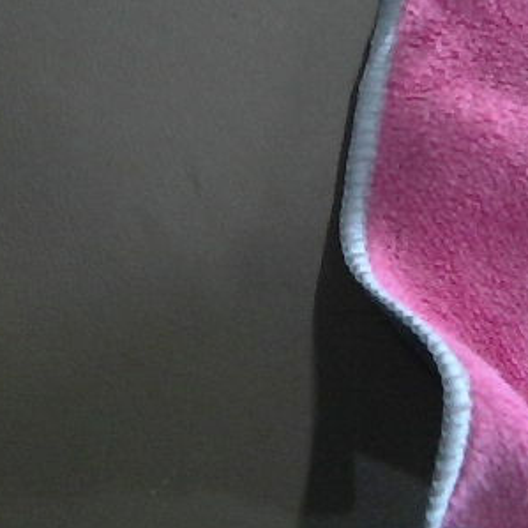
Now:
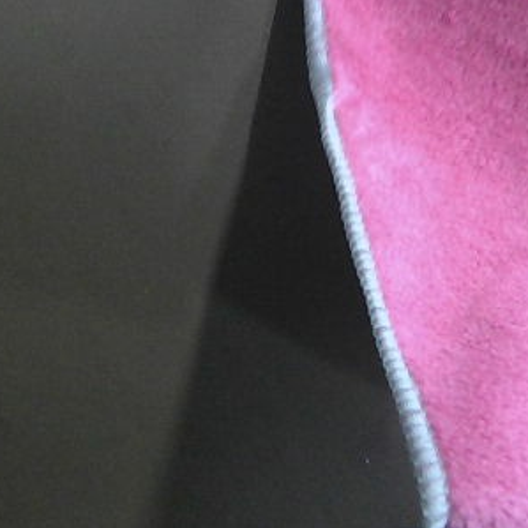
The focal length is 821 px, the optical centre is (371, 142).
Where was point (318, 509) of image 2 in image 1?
out of view
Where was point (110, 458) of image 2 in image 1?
out of view
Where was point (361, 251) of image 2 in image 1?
[462, 379]
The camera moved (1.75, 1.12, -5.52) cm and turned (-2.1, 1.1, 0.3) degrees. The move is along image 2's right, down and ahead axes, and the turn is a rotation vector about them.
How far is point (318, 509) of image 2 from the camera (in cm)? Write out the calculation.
Same point in image 1: out of view, so can't triangulate
Estimated depth ≈ 23.7 cm
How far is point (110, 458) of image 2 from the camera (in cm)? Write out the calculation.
Same point in image 1: out of view, so can't triangulate
Estimated depth ≈ 22.6 cm
